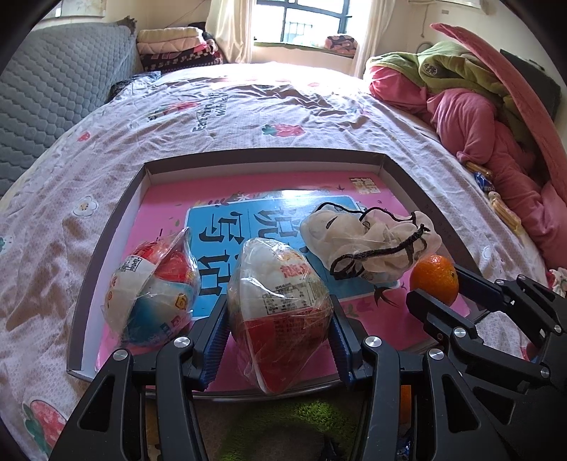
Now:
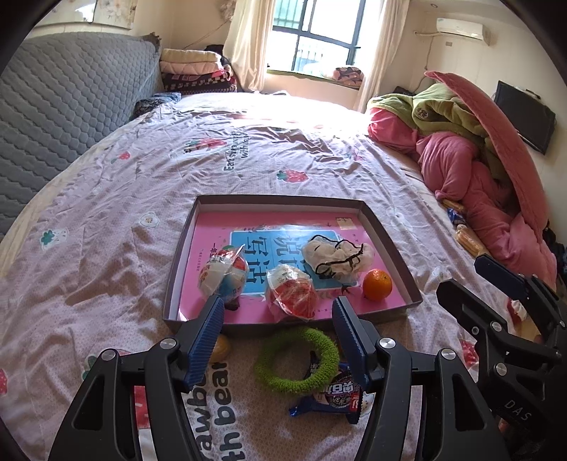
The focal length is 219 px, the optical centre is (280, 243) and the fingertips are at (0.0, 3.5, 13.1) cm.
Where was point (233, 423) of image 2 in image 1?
out of view
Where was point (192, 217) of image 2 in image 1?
[134, 192]
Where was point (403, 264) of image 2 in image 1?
[461, 244]
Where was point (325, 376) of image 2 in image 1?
out of view
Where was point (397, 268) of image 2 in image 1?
[449, 251]
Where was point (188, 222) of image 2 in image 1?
[126, 200]
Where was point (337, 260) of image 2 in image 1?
[379, 247]
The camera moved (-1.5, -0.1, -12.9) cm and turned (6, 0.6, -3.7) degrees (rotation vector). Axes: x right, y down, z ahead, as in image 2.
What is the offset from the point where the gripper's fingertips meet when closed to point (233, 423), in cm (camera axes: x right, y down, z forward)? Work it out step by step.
Same point in image 1: out of view, so can't triangulate
Estimated depth ~ 15.1 cm
Right of the camera ~ -4.4 cm
Down from the camera ~ 16.9 cm
From the fingertips = (right, down, depth) - fingertips = (-4.4, 16.9, 15.1) - (0.0, 3.5, 13.1) = (-4.4, 13.4, 2.0) cm
Between the fingers? no
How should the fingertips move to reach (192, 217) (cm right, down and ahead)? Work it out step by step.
Same point in image 1: (134, 192)
Lens distortion: too large to triangulate
Estimated depth ~ 32.1 cm
Right of the camera ~ -13.7 cm
Down from the camera ~ -4.1 cm
From the fingertips = (right, down, depth) - fingertips = (-13.7, -4.1, 32.1) - (0.0, 3.5, 13.1) = (-13.7, -7.6, 19.0) cm
Between the fingers? no
